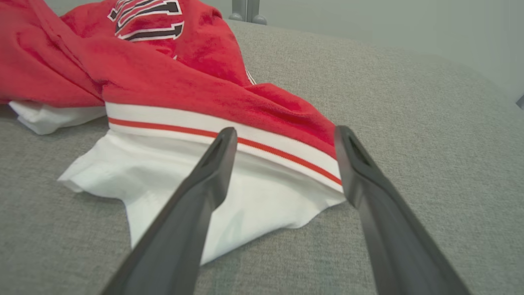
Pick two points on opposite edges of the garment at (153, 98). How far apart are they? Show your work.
Actual size ≈ 15.1 cm
Edges: (80, 190), (220, 15)
Size in pixels = √((220 - 80)² + (190 - 15)²) = 224 px
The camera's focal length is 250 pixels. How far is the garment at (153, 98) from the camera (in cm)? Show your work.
Distance from the camera = focal length · actual size / size in pixels = 250 · 15.1 / 224 = 16.9 cm
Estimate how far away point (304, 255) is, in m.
0.140
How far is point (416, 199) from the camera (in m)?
0.176
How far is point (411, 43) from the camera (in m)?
0.697
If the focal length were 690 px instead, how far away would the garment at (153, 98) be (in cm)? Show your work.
Distance from the camera = focal length · actual size / size in pixels = 690 · 15.1 / 224 = 46.5 cm
